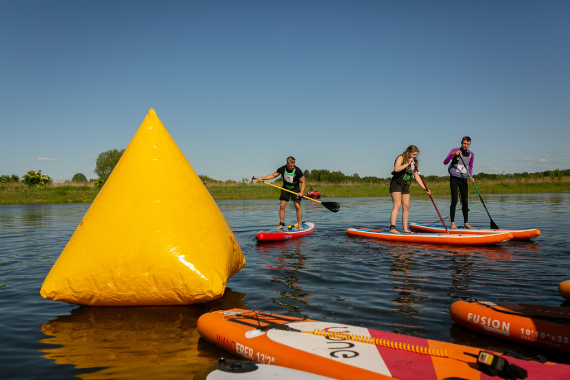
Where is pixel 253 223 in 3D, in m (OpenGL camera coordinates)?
(-1.04, -1.11, -12.05)

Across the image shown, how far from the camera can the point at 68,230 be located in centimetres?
1023

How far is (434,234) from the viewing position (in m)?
7.69

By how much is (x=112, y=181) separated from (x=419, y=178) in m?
6.55

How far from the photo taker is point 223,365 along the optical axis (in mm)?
2217

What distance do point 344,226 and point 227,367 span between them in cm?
902

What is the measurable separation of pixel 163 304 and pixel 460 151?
7.49 m

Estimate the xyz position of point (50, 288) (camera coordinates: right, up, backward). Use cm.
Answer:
(-235, -99, -368)

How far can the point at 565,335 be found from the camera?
2.63 m

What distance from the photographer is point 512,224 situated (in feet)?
33.8

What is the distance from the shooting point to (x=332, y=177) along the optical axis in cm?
5788

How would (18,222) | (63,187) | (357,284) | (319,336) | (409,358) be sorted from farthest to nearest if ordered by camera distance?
(63,187) > (18,222) > (357,284) > (319,336) > (409,358)

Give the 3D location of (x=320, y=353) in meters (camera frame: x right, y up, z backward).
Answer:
(0.23, -1.04, -2.34)

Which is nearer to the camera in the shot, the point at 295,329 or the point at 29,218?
the point at 295,329

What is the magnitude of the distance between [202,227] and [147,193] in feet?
2.26

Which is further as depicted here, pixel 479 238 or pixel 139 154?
pixel 479 238

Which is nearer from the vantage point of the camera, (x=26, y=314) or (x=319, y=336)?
(x=319, y=336)

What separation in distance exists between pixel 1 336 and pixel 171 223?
1.77 m

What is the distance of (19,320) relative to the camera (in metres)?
3.73

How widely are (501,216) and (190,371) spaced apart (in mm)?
12716

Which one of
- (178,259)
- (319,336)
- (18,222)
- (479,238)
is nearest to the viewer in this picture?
(319,336)

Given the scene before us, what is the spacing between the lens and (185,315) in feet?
12.4

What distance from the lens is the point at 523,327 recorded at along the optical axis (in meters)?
2.86
